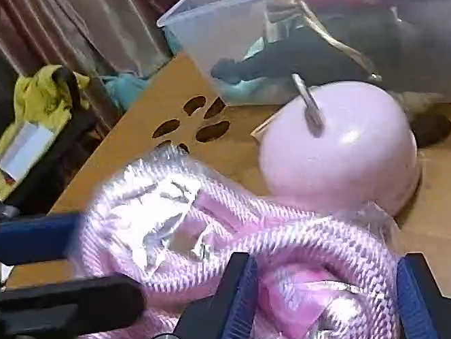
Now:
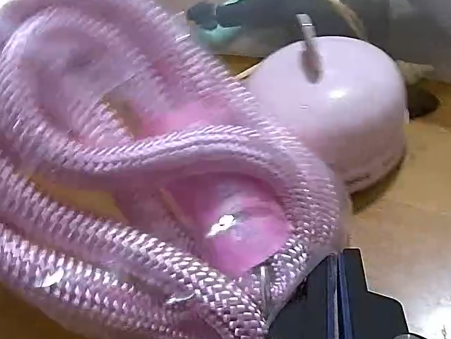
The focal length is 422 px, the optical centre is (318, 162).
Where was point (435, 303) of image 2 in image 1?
out of view
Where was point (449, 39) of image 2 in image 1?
out of view
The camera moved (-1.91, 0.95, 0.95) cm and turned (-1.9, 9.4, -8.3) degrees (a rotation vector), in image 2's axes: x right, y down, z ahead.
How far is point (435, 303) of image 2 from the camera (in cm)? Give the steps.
Match in image 1: out of view, so can't triangulate
Depth by eye ≈ 11.2 cm
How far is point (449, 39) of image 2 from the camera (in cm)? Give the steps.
Match in image 1: out of view, so can't triangulate
Depth by eye ≈ 16.1 cm
